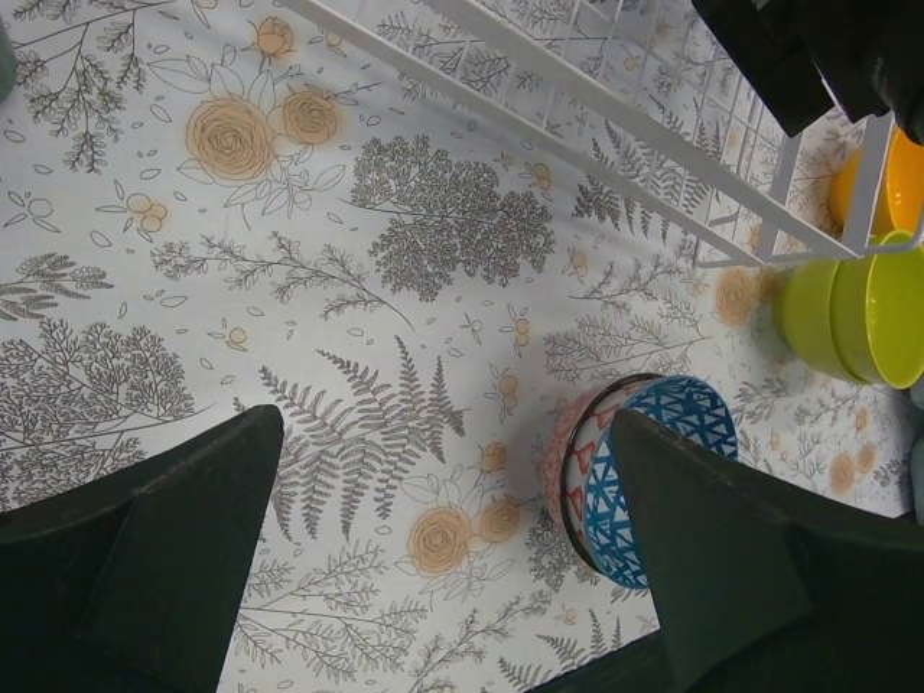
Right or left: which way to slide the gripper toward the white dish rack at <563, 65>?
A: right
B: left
A
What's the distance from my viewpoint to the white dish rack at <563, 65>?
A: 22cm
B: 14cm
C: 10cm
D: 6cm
A
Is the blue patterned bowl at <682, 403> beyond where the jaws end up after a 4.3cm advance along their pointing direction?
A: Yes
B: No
A
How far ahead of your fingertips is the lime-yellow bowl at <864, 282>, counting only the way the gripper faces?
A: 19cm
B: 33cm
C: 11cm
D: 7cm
A
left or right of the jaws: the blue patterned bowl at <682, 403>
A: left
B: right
B
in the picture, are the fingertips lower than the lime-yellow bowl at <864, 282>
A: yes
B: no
A
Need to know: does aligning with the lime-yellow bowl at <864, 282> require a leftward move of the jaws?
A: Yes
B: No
B
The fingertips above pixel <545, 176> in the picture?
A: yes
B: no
B
